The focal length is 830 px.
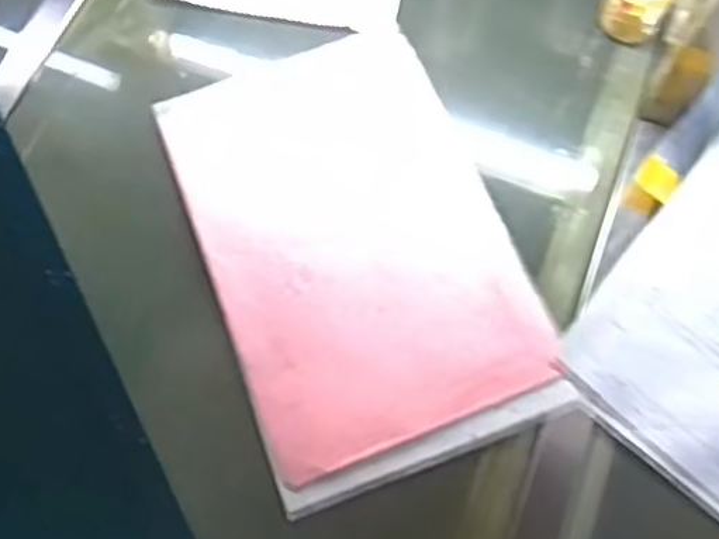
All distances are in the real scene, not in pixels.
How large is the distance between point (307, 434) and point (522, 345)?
0.161 meters

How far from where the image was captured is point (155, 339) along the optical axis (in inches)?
24.34

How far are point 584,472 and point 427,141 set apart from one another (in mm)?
259

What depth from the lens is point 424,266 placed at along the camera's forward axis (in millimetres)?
625

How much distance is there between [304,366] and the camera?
0.601 meters

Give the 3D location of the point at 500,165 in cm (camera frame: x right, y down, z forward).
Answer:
(10.9, -8.2, 65.3)

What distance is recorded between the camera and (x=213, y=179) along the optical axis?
0.642 meters

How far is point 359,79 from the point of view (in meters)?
0.679

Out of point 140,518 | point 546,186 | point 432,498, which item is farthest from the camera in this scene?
point 546,186

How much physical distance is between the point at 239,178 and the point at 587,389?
29.3 cm

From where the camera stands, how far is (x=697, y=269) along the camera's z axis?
2.051 ft

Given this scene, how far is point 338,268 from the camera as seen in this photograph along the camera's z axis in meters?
0.624

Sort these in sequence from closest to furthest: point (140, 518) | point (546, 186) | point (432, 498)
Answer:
1. point (140, 518)
2. point (432, 498)
3. point (546, 186)

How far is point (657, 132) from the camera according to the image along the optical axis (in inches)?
25.57

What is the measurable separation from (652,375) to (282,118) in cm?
33.0

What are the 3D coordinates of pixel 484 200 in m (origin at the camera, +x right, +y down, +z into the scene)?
(0.094, -0.054, 0.643)

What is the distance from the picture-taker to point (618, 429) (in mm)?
595

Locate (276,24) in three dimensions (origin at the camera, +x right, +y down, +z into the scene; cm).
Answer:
(-7.2, -21.2, 69.7)

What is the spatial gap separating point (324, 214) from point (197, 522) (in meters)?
0.232

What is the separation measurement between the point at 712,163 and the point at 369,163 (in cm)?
25.7

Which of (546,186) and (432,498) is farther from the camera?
(546,186)

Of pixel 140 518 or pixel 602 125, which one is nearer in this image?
pixel 140 518
